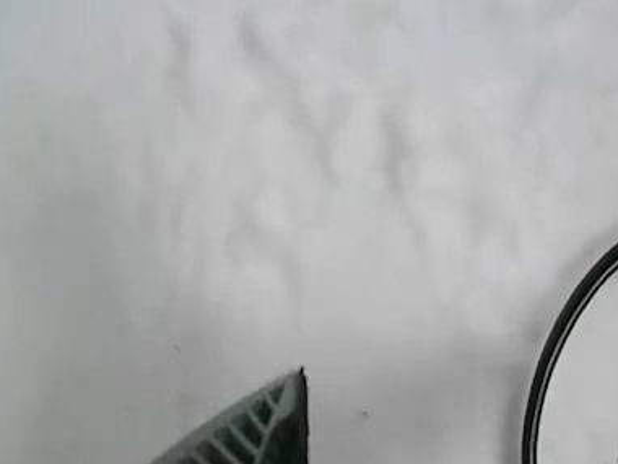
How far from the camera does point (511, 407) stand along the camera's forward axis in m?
0.142

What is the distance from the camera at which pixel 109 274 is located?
0.170 metres

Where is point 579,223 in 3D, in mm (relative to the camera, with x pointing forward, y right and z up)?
(145, 54, 2)

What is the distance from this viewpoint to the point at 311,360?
15.4 cm

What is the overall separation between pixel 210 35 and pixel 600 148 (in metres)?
0.091

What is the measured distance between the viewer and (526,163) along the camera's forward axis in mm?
150

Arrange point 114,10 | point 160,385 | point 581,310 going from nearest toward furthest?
point 581,310 → point 160,385 → point 114,10

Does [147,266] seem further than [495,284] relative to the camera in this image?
Yes

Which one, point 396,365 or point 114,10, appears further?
point 114,10

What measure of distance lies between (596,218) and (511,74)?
35 millimetres

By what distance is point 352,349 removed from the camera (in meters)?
0.152

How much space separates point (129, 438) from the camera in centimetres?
16.1

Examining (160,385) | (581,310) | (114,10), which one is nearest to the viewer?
(581,310)

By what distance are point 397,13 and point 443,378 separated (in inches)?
3.13

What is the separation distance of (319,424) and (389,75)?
0.249 ft

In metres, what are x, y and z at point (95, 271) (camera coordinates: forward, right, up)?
(0.171, -0.049, -0.009)

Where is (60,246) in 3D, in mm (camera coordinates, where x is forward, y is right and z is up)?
(174, -58, -3)

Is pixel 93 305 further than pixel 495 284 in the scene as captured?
Yes

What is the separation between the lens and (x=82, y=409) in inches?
6.50

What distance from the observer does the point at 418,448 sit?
0.477 feet

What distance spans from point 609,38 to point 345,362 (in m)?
0.085

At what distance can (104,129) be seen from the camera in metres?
0.177
